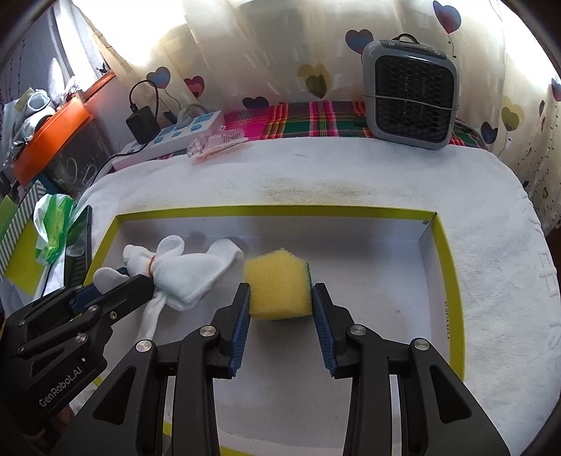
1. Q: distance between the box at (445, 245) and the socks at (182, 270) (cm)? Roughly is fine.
Approximately 16 centimeters
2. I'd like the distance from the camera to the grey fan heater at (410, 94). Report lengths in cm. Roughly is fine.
Approximately 17 centimeters
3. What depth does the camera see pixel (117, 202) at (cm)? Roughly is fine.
Approximately 25 centimeters
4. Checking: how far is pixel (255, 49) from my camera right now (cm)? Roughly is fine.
Approximately 25 centimeters
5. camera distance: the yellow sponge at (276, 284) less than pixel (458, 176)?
Yes
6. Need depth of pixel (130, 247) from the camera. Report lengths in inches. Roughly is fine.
Approximately 6 inches
